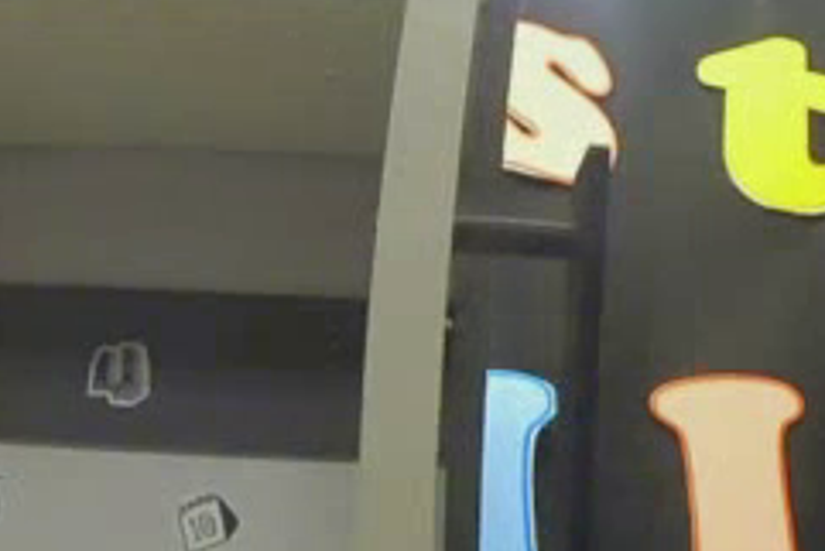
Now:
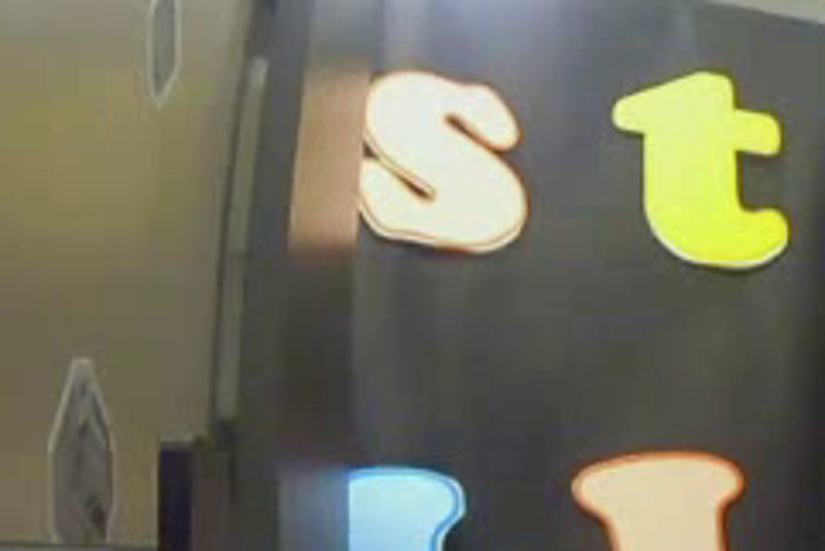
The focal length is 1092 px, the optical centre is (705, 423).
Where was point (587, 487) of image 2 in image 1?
[664, 403]
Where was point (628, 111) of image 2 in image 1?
[710, 67]
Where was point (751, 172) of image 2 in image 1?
[821, 129]
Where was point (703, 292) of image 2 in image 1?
[774, 234]
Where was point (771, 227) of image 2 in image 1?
out of view
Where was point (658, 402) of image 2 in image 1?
[731, 330]
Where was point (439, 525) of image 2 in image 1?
[534, 425]
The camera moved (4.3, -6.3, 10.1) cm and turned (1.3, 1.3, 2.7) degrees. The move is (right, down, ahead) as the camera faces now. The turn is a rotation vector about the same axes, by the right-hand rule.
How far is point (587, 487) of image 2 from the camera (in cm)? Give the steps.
In image 1: (664, 403)
Lens distortion: too large to triangulate
Estimated depth ≈ 99.1 cm
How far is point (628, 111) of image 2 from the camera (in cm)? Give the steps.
In image 1: (710, 67)
Lens distortion: too large to triangulate
Estimated depth ≈ 112.9 cm
